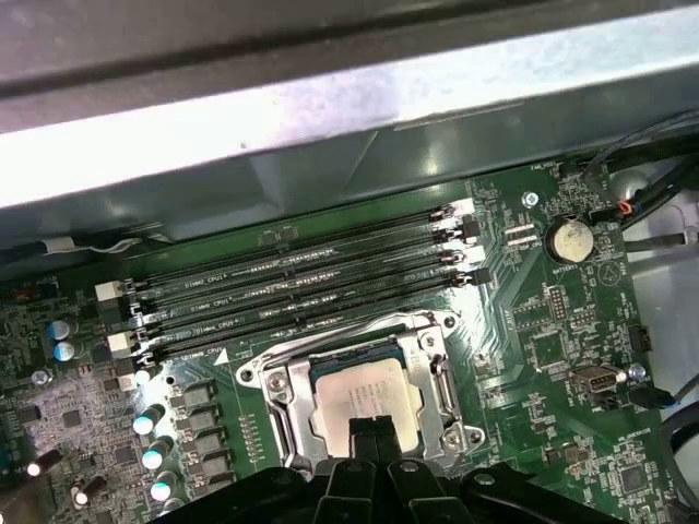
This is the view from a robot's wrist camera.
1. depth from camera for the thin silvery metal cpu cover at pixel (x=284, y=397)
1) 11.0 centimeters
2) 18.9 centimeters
2
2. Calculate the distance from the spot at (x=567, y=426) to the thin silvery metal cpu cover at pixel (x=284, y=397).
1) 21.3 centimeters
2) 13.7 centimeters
2
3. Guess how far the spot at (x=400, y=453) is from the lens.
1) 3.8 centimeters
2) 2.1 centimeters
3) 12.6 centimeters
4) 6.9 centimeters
3
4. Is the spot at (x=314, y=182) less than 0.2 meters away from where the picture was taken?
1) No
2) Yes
2
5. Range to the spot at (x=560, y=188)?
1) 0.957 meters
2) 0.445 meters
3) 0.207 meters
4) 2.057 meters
3
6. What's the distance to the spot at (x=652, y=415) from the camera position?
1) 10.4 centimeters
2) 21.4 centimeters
2
